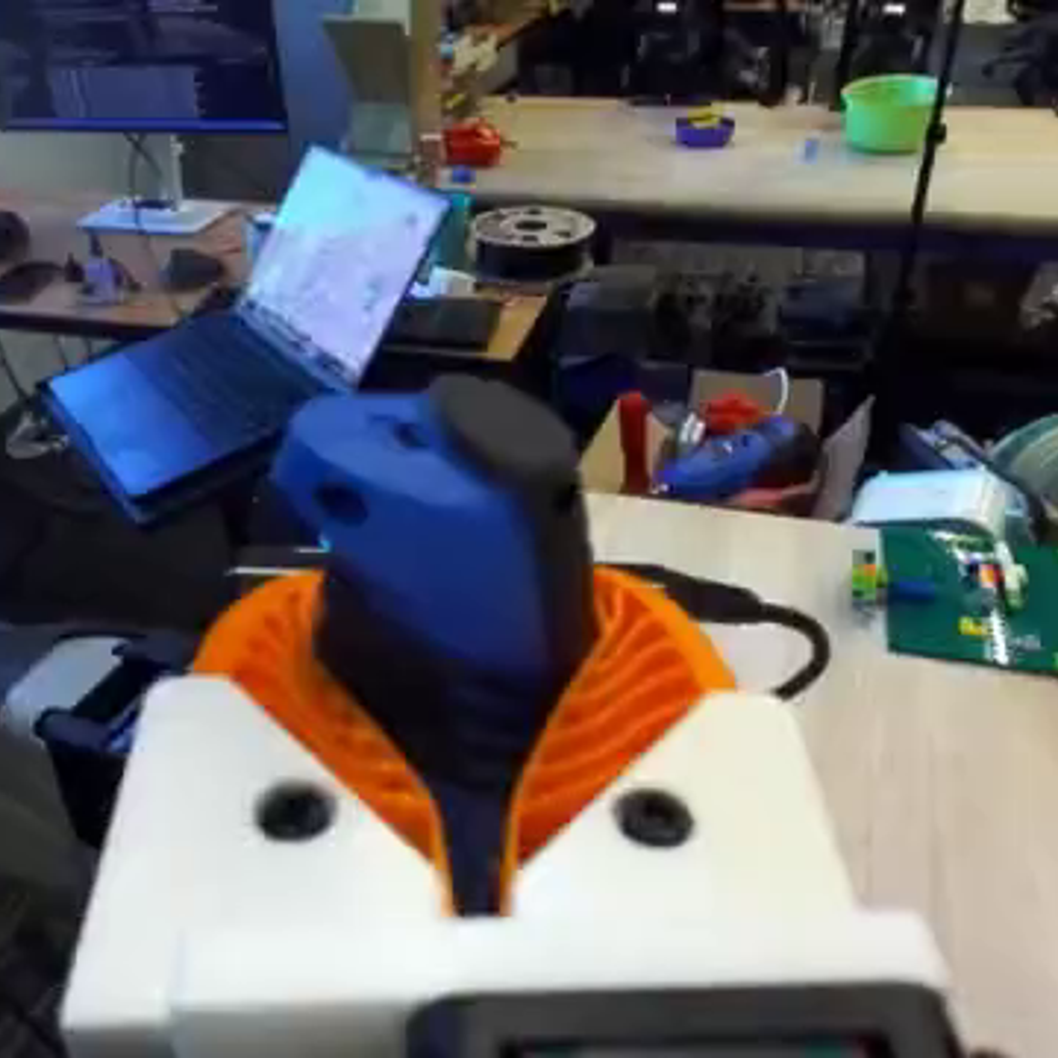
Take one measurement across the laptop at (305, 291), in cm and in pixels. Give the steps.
True size ≈ 42.1 cm
Opposite edges: (100, 474), (421, 189)
Size in pixels = √((421 - 100)² + (474 - 189)²) = 429 px
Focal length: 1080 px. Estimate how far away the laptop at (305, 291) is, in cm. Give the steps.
Distance from the camera = focal length · true size / size in pixels = 1080 · 42.1 / 429 = 106.0 cm
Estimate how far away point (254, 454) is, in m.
1.03
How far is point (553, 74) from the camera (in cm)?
359.0
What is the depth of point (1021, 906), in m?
0.54
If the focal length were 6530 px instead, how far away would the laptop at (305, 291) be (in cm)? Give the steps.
Distance from the camera = focal length · true size / size in pixels = 6530 · 42.1 / 429 = 640.8 cm
